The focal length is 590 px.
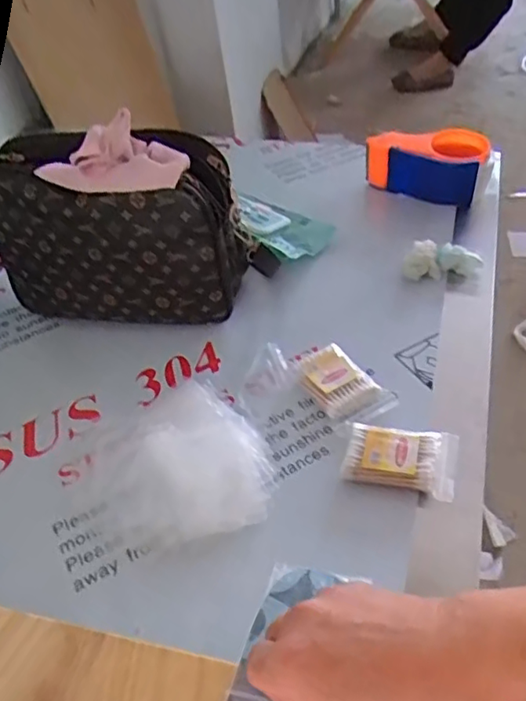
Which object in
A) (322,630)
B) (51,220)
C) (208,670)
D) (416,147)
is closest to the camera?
(322,630)

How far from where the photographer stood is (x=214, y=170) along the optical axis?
576 mm

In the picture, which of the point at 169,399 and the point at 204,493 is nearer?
the point at 204,493

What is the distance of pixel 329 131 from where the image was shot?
81.65 inches

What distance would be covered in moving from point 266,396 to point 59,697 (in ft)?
0.983

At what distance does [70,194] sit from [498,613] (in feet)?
1.587

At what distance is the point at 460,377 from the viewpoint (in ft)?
1.810

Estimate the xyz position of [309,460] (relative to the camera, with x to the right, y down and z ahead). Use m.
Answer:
(0.040, 0.095, 0.498)

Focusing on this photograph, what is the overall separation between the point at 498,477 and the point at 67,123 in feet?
3.183

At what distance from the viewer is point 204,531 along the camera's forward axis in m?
0.444

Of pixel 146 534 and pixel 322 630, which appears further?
pixel 146 534

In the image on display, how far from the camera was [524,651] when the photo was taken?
0.231m

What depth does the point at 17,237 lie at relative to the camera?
60.2cm

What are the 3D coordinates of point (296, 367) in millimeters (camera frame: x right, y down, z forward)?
(33, 17, 560)

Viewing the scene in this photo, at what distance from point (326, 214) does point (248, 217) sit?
0.174 metres

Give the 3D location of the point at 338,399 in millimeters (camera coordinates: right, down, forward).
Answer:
(68, 44, 524)

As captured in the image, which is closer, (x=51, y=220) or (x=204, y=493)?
(x=204, y=493)

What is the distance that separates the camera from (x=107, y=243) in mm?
563

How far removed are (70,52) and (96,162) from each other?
61.1 centimetres

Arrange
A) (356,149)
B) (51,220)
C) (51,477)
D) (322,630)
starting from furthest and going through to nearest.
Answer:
(356,149), (51,220), (51,477), (322,630)

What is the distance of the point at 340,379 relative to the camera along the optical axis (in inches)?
21.17

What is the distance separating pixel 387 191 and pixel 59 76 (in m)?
0.588

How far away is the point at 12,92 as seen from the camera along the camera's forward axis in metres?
1.032
